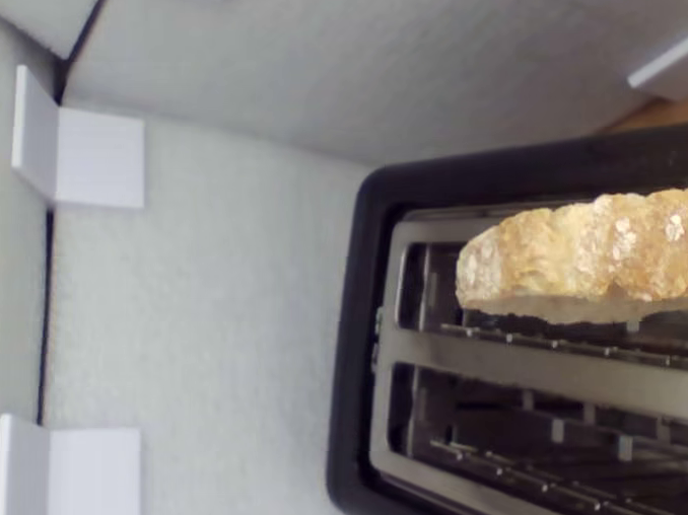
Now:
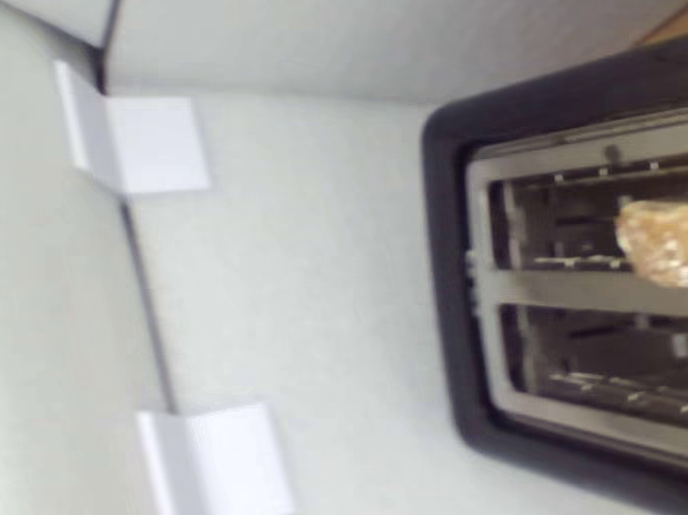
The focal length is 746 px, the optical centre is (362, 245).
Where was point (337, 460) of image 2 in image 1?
[221, 501]
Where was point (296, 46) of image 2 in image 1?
[254, 90]
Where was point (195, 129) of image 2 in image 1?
[141, 150]
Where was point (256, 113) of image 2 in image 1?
[205, 146]
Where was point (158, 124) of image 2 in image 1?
[105, 139]
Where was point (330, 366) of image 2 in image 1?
[232, 405]
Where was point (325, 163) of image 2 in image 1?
[264, 206]
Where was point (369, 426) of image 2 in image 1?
[261, 471]
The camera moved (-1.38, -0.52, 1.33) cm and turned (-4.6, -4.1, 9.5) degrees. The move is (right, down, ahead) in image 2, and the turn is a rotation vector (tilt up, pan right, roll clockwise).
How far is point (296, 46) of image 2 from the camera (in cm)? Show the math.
In image 1: (254, 90)
Lens distortion: small
With the camera's turn undone = (254, 90) rotated by (4.6, 4.1, -9.5) degrees = (277, 44)
Disparity in x = 277 − 296 = -19 px
Pixels from centre = 277 − 362 = -85 px
Depth = (focal length × move right − pixels from centre × move ahead) / disparity = (746 × (-1.38) − (-85) × 1.33) / (-19) = (-1029.48 − (-113.05)) / (-19) = -916.43 / (-19) = 48.2 cm
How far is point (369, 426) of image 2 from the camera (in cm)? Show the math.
In image 1: (261, 471)
Lens distortion: small
With the camera's turn undone = (261, 471) rotated by (4.6, 4.1, -9.5) degrees = (349, 415)
Disparity in x = 349 − 369 = -20 px
Pixels from centre = 349 − 362 = -13 px
Depth = (focal length × move right − pixels from centre × move ahead) / disparity = (746 × (-1.38) − (-13) × 1.33) / (-20) = (-1029.48 − (-17.29)) / (-20) = -1012.19 / (-20) = 50.6 cm
